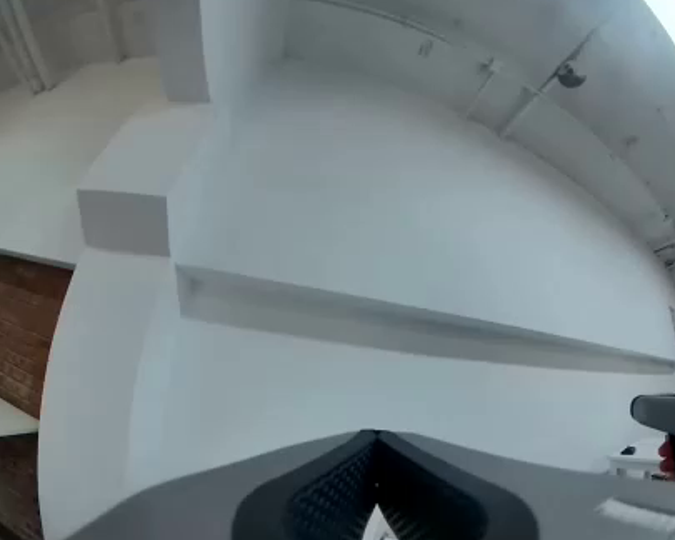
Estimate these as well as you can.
lens-to-point at <210, 375> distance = 78.7 centimeters
farther-by the point at <300, 159> vs the point at <160, 152> = 29.0 centimeters
the point at <257, 234>-to-point at <255, 85> depth gap = 39.5 centimeters
